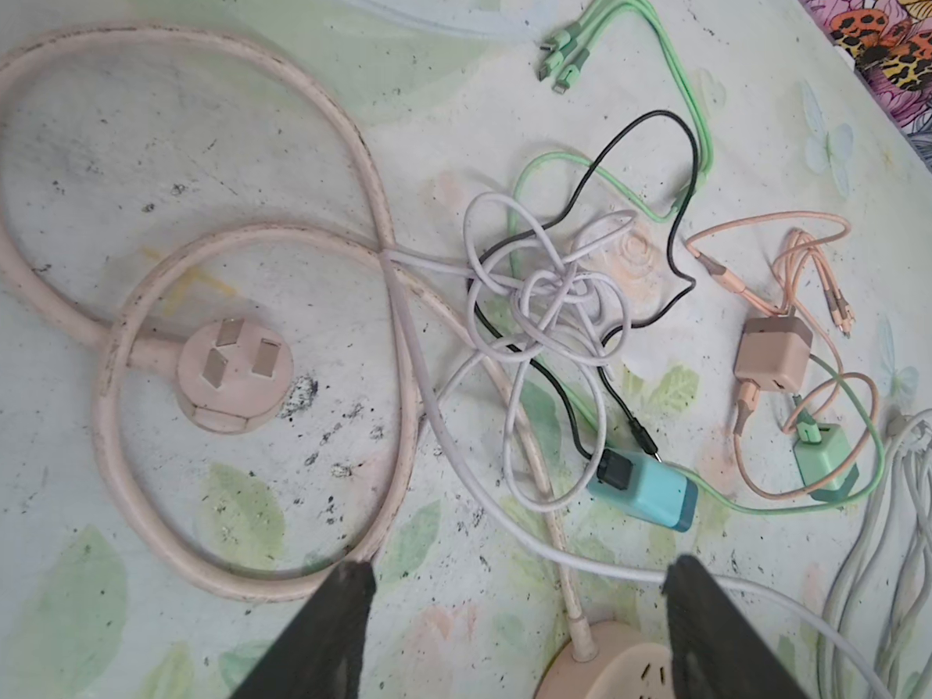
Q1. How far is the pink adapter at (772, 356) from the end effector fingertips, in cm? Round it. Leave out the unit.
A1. 33

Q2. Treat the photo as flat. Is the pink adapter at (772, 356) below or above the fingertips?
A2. above

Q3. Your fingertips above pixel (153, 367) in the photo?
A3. no

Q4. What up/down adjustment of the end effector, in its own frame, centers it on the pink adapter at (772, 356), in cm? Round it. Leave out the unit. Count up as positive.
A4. -12

